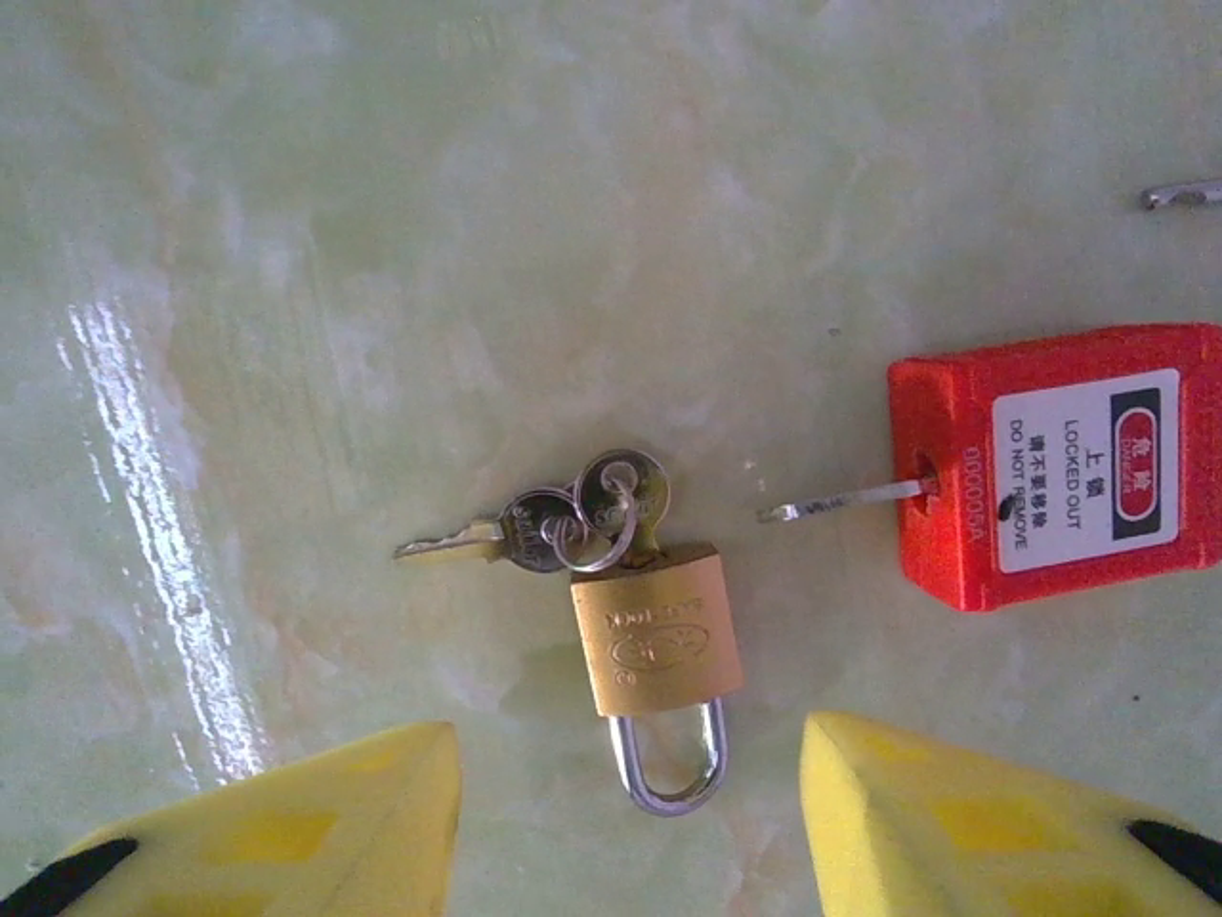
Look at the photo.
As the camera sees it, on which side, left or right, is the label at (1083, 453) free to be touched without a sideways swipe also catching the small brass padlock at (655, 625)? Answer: right
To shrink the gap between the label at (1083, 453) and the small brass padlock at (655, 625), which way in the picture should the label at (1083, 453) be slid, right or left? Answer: left
